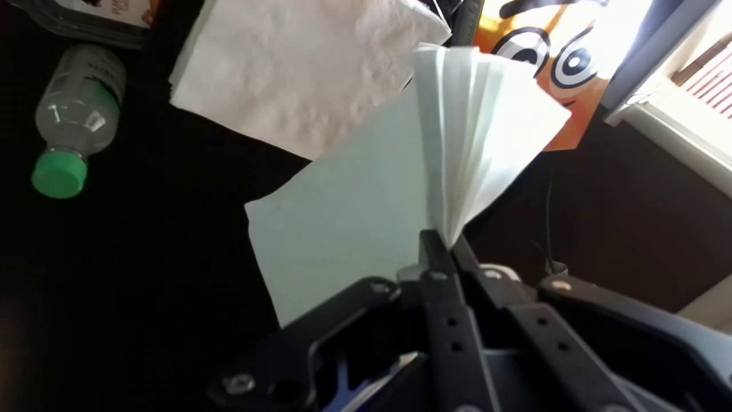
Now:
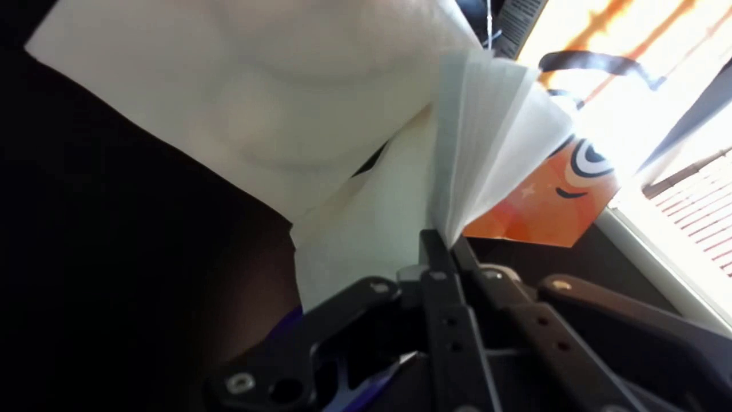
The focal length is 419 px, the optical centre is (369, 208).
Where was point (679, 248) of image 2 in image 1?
[713, 127]
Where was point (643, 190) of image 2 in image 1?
[671, 78]
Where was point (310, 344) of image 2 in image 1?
on the gripper
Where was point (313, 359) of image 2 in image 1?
on the gripper
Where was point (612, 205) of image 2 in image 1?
[639, 99]
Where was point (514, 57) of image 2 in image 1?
[479, 14]
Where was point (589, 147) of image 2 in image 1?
[564, 64]
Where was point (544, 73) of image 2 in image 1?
[505, 20]
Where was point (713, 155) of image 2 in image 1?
out of view
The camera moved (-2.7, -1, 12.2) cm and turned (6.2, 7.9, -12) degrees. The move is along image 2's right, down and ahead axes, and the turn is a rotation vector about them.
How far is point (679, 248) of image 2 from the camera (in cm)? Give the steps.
In image 1: (713, 127)
Lens distortion: small
Without the rotation = (713, 127) rotated by (-6.2, -7.9, 12) degrees = (628, 238)
Disparity in x = 628 - 679 = -51 px
Pixels from centre = 628 - 369 = 259 px
Depth = (focal length × move right - pixels from centre × move ahead) / disparity = (419 × (-2.7) - 259 × 12.2) / (-51) = (-1131.3 - 3159.8) / (-51) = -4291.1 / (-51) = 84.1 cm
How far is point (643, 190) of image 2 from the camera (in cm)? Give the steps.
In image 1: (671, 78)
Lens distortion: small
Without the rotation = (671, 78) rotated by (-6.2, -7.9, 12) degrees = (600, 187)
Disparity in x = 600 - 643 = -43 px
Pixels from centre = 600 - 369 = 231 px
Depth = (focal length × move right - pixels from centre × move ahead) / disparity = (419 × (-2.7) - 231 × 12.2) / (-43) = (-1131.3 - 2818.2) / (-43) = -3949.5 / (-43) = 91.8 cm
